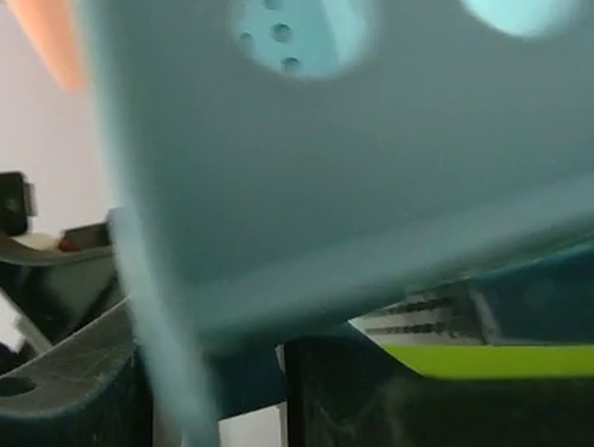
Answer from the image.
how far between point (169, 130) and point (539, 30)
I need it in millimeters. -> 62 millimeters
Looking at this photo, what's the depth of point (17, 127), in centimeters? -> 84.2 centimeters
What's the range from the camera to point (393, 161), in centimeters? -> 9.6 centimeters
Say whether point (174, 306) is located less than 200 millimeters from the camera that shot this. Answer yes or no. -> yes
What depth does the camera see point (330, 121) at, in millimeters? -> 96 millimeters
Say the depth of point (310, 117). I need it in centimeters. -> 9.6 centimeters
